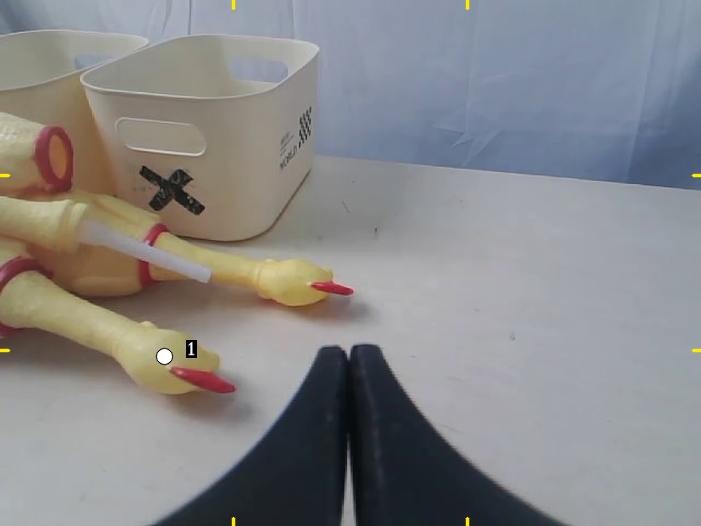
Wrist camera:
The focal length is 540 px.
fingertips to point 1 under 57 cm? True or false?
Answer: true
